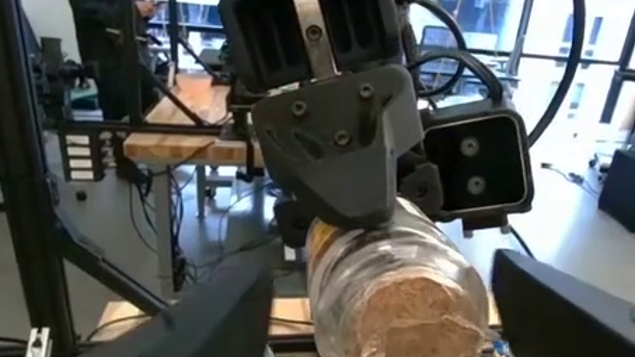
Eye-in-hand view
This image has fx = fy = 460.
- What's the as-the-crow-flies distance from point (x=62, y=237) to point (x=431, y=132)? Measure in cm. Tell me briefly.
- Around 46.5 centimeters, point to point.
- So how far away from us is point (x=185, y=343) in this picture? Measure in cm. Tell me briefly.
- I'd estimate 6.5 centimeters.
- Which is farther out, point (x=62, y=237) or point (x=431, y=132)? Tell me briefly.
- I think point (x=62, y=237).
